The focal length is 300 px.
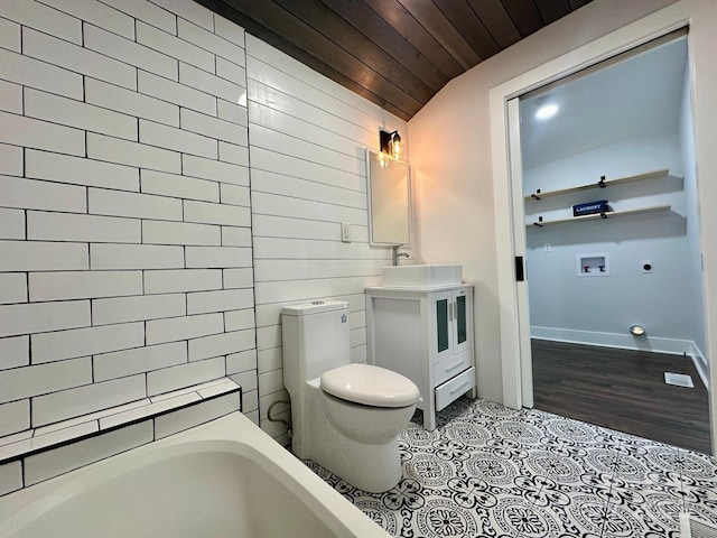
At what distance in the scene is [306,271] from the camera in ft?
5.98

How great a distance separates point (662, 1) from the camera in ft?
4.96

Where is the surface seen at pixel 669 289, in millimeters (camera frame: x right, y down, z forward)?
(3161, 211, 3051)

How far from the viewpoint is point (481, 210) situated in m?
2.17

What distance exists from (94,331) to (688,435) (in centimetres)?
293

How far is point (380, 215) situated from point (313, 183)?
622 millimetres

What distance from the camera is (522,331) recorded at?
2041mm

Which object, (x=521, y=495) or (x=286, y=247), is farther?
(x=286, y=247)

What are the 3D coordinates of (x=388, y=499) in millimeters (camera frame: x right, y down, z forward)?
(127, 988, 1287)

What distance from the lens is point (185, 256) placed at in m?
1.36

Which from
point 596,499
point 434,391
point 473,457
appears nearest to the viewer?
point 596,499

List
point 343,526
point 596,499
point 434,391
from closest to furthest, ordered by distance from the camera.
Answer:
point 343,526 < point 596,499 < point 434,391

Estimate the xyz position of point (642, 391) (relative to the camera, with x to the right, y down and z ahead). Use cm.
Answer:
(210, 91, 222)

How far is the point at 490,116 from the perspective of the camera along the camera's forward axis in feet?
6.95

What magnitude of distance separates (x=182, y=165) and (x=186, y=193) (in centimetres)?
13

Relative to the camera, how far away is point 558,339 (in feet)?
12.5

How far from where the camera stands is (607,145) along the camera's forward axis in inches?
132

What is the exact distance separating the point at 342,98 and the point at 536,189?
3.04 meters

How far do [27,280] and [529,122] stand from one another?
3.73 metres

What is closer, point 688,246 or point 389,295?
point 389,295

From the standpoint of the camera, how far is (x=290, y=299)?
174cm

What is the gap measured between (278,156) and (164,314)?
102 cm

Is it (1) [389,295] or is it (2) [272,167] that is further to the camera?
(1) [389,295]
